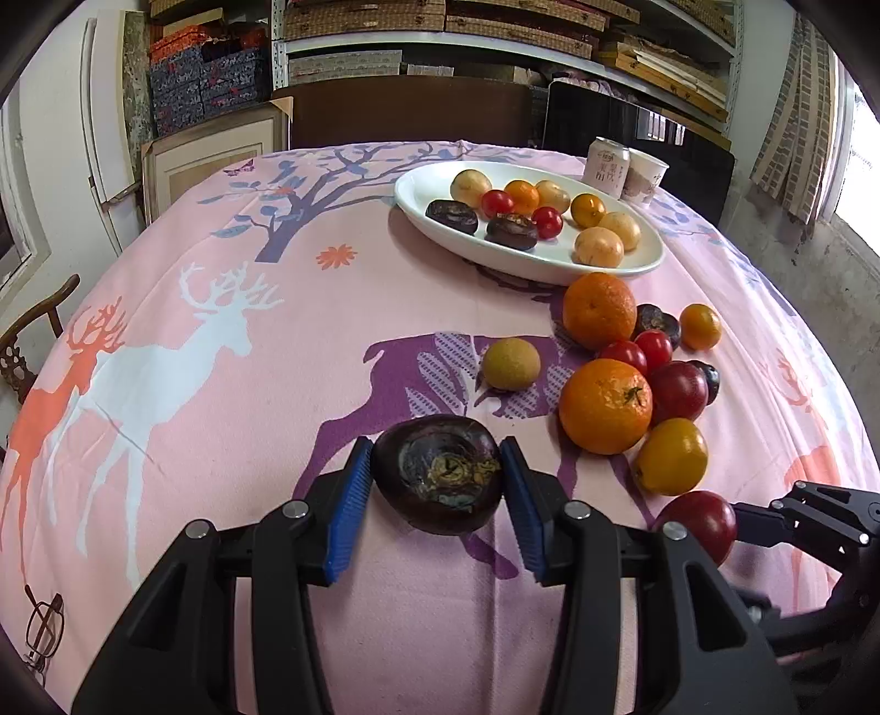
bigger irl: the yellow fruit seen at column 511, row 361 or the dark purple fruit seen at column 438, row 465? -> dark purple fruit
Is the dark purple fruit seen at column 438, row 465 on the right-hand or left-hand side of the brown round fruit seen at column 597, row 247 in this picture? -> left
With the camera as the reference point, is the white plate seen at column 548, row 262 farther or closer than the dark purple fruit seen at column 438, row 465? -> farther
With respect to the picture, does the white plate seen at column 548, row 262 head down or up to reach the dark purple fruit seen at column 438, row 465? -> down
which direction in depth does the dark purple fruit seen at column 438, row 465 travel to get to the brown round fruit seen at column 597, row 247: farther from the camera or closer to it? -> farther
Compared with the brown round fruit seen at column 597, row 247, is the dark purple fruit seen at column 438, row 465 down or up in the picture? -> down
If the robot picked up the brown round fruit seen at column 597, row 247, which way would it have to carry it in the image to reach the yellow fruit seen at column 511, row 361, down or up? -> down
